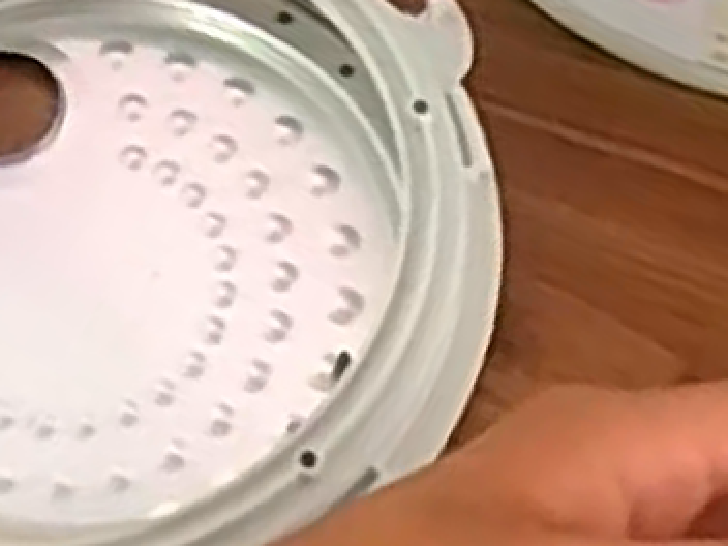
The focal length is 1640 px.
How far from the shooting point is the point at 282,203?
1.346ft

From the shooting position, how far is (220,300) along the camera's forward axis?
39.5cm

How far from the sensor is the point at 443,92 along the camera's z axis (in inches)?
15.61

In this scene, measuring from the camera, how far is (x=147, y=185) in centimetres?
40.8

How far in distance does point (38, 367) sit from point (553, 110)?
0.468 feet

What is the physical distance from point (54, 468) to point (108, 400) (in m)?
0.020

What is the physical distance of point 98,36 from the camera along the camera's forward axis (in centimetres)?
42.9

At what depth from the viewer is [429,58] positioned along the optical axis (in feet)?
1.321

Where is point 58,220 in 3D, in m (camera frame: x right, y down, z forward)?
(-0.076, -0.013, 0.404)

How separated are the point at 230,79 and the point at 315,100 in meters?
0.024

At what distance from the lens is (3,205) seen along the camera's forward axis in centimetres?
40.7

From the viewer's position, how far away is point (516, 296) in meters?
0.390

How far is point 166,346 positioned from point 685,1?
5.64 inches

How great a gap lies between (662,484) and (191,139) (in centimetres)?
19.8

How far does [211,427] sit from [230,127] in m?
0.081

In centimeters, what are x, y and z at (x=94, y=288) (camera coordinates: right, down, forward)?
(-6.5, 0.4, 39.6)

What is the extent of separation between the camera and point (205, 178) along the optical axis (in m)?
0.410

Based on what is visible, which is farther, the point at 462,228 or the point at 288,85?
the point at 288,85

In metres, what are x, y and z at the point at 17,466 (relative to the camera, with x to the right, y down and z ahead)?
(-0.079, 0.044, 0.376)
